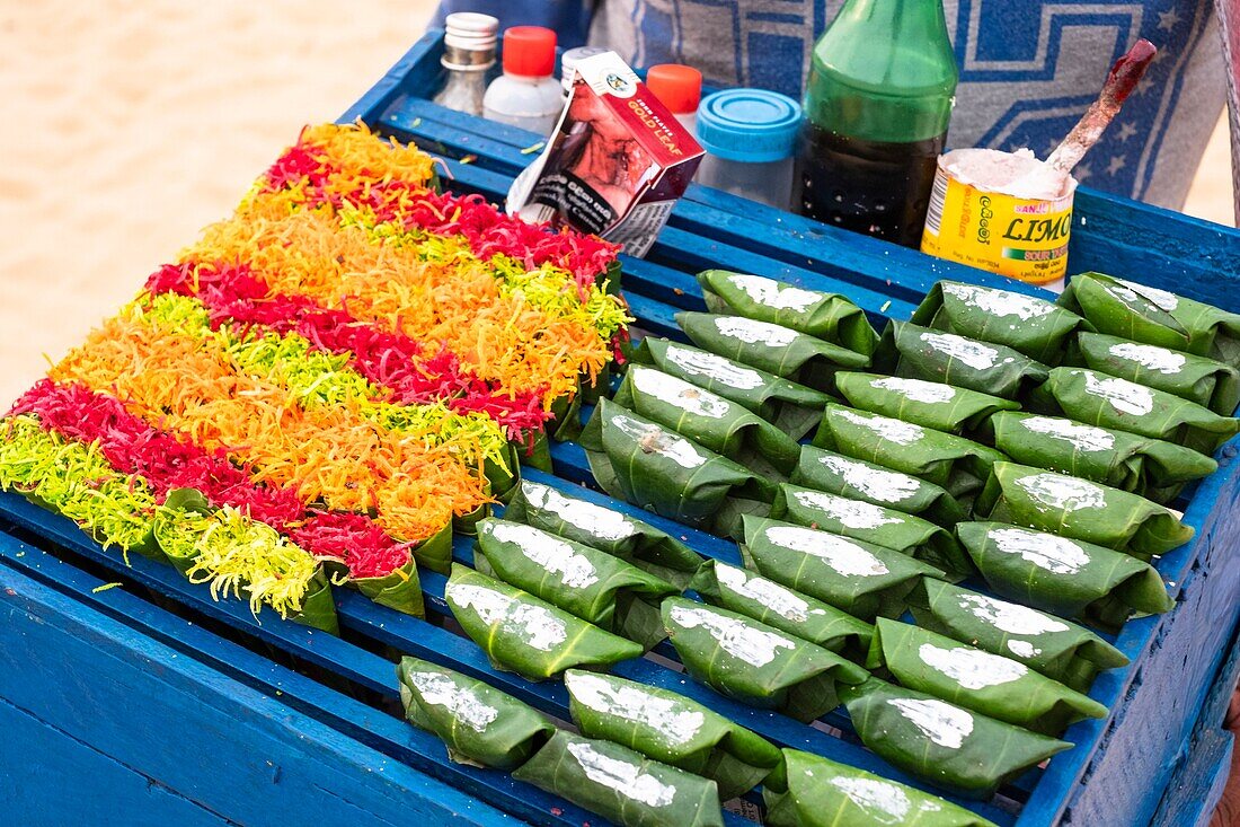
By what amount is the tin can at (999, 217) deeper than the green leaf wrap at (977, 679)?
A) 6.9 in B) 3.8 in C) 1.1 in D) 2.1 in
A)
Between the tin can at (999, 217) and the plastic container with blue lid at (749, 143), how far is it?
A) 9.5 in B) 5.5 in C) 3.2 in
B)
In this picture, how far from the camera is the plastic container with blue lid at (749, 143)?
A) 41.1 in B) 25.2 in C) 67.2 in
A)
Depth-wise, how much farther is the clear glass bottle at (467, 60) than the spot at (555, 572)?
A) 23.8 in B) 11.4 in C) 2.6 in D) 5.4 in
B)
